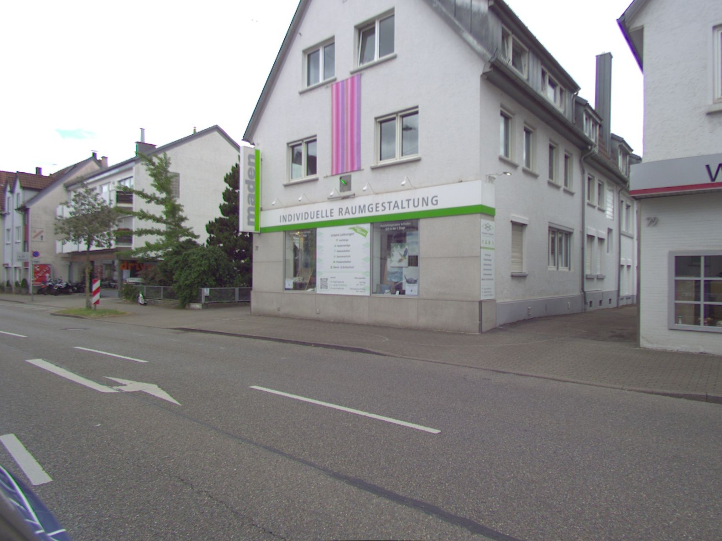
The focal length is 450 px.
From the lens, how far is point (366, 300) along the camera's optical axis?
44.7 feet

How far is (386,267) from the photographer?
14466mm

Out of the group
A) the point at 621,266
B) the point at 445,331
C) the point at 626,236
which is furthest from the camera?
the point at 626,236

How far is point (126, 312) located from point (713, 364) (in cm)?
2064

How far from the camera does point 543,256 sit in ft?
48.0

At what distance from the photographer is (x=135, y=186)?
31219mm

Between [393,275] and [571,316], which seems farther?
[571,316]

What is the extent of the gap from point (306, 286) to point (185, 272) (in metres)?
7.23

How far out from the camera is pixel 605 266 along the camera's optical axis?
2067cm

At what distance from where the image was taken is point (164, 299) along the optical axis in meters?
26.2

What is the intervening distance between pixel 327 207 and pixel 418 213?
12.0ft

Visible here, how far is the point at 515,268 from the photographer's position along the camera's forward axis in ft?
43.2

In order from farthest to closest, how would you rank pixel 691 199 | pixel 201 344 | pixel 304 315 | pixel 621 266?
1. pixel 621 266
2. pixel 304 315
3. pixel 201 344
4. pixel 691 199

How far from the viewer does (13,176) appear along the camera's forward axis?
162 feet

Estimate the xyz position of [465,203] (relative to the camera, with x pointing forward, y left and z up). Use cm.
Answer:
(1148, -271, 168)

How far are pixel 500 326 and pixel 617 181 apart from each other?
594 inches

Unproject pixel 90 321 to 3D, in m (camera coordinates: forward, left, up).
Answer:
(17.40, 10.22, -1.86)

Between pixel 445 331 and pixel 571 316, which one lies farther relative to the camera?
pixel 571 316

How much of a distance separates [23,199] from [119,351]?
40.7m

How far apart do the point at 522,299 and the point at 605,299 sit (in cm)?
988

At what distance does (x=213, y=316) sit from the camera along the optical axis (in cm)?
1766

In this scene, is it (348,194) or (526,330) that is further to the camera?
(348,194)

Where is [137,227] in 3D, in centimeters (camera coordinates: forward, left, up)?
(3131, 1521, 286)
